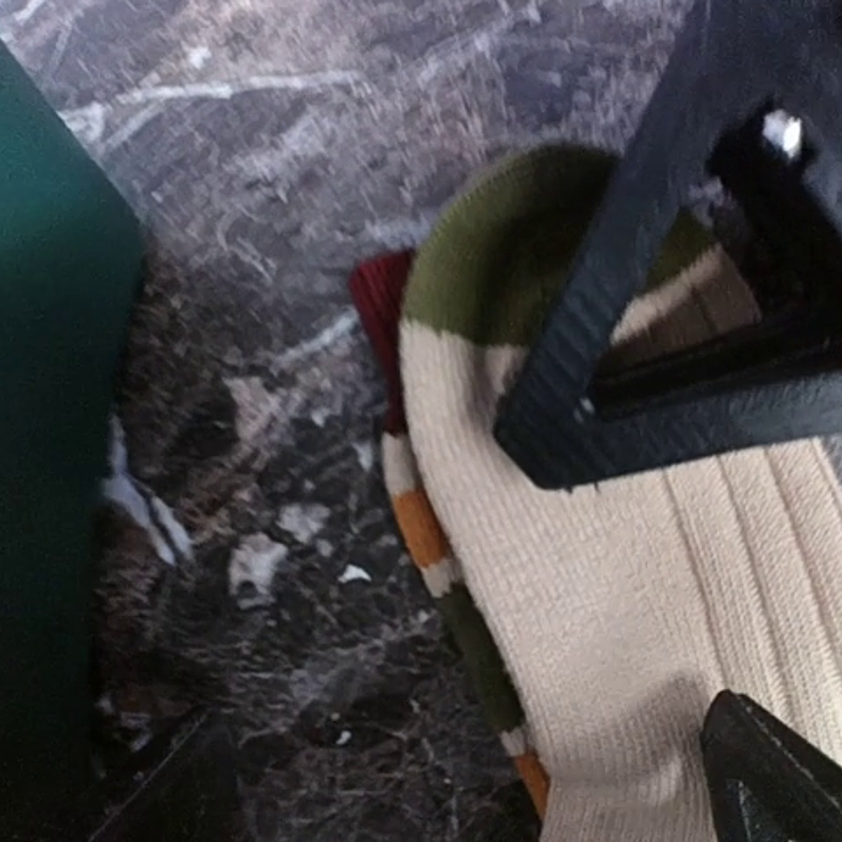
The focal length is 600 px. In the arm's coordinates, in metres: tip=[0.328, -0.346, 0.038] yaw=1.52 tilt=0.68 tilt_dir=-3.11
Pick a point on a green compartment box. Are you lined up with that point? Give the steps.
Green compartment box: pixel (25, 241)
Where the gripper would land, going straight down: (476, 717)
Gap right in the picture ≈ -0.079 m
Gap up in the picture ≈ 0.086 m
Picture right, in the arm's axes = (cos(yaw), sin(yaw)) = (cos(1.52), sin(1.52)) = (0.051, 0.999)
Picture up, in the arm's axes = (-sin(yaw), cos(yaw)) = (-0.999, 0.051)
Move = gap right * picture right + gap up * picture up = -0.079 * (0.051, 0.999) + 0.086 * (-0.999, 0.051) = (-0.090, -0.075) m
New position = tip + move = (0.328, -0.346) + (-0.090, -0.075) = (0.238, -0.421) m
Length of the move = sqrt((-0.090)^2 + (-0.075)^2) = 0.117 m
Lined up (within 0.02 m)? 0.117 >= 0.02, so no
